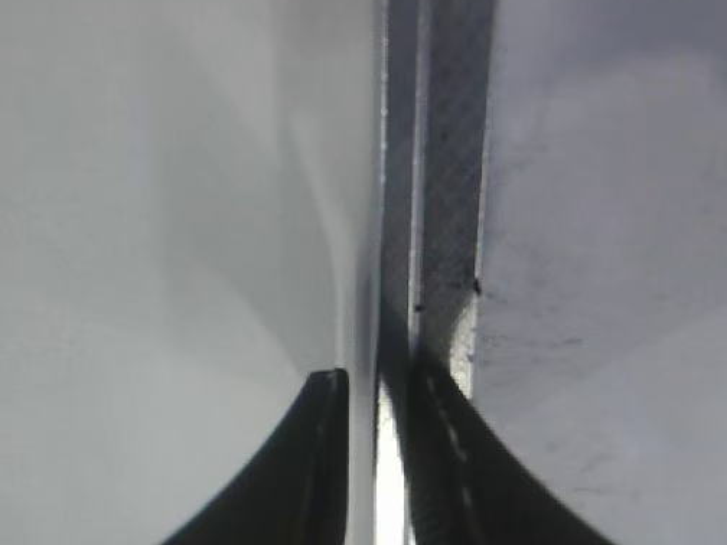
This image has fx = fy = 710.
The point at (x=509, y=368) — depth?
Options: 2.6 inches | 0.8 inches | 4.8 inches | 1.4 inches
4.8 inches
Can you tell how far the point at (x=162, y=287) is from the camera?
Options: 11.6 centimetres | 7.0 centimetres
11.6 centimetres
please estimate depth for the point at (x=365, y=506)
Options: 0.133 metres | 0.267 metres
0.133 metres
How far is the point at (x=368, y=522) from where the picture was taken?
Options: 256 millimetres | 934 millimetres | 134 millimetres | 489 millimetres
134 millimetres
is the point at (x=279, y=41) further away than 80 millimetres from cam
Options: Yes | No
Yes
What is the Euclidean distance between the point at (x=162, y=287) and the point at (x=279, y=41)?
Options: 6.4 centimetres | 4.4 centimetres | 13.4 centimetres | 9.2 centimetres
4.4 centimetres
